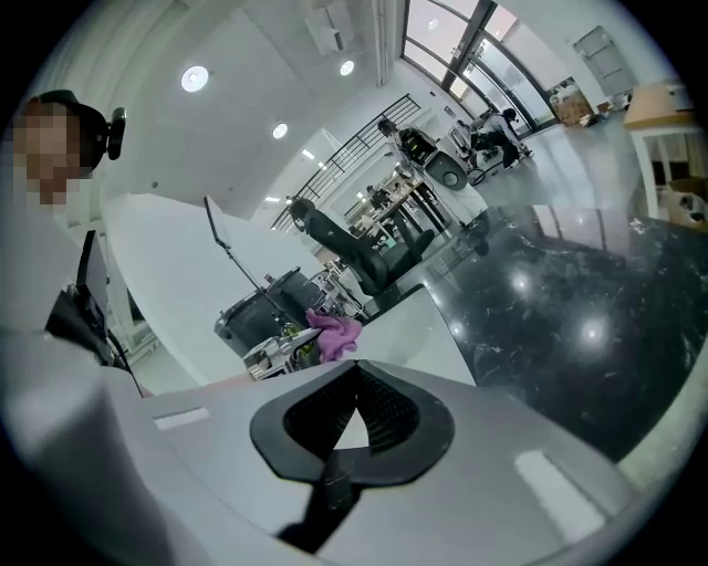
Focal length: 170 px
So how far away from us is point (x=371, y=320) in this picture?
17.6 inches.
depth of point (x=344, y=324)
14.2 inches.
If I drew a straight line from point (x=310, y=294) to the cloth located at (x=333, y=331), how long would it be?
74.1 inches.
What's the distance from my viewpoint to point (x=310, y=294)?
84.6 inches.
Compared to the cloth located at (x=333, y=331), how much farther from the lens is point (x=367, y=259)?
24.1 inches.
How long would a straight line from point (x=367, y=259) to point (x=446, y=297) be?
28.1 inches.
